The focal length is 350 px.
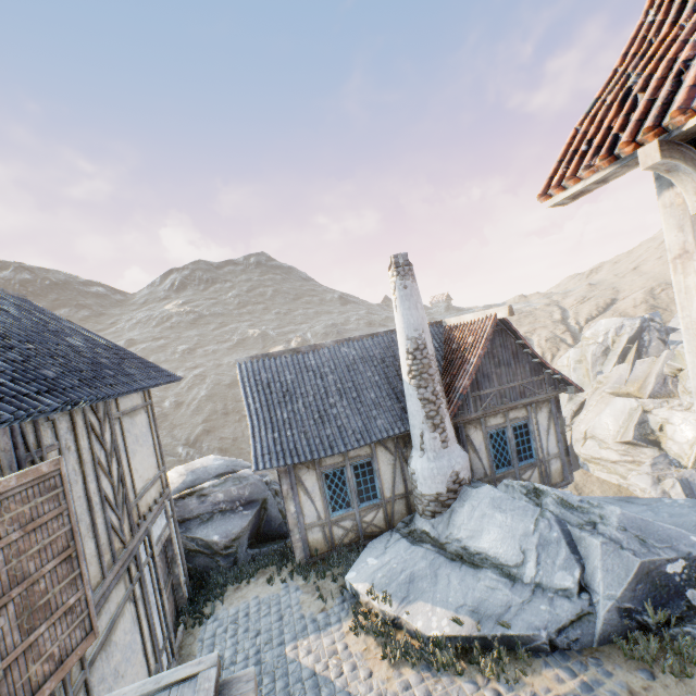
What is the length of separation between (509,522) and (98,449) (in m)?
8.47

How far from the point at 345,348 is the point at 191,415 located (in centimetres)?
3468

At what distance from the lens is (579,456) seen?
2959cm

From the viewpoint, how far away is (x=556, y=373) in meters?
10.9

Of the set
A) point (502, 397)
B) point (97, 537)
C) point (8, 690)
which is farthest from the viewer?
point (502, 397)

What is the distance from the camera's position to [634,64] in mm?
3305

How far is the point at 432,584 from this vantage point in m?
7.66

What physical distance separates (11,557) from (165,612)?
5.31m

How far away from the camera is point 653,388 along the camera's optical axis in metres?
28.2

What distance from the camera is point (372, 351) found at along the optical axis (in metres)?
12.1

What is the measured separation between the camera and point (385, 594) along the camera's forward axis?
7504 mm

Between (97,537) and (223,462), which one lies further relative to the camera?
(223,462)

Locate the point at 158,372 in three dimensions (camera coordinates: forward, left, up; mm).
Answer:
(9133, 4980, -642)

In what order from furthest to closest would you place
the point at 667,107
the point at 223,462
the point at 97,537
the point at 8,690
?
the point at 223,462
the point at 97,537
the point at 8,690
the point at 667,107

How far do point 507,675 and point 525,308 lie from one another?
6516 centimetres

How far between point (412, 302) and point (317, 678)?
8363 millimetres

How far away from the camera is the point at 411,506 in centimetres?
1066

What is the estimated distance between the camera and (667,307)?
42.3 m

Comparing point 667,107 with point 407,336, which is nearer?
point 667,107

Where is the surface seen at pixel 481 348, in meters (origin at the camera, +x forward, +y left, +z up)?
(10.26, -3.93, -0.02)

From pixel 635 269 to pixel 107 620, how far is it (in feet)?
255

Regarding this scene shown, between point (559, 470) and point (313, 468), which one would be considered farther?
point (559, 470)

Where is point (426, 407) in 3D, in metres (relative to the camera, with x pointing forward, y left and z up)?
(9.57, -2.17, -1.63)
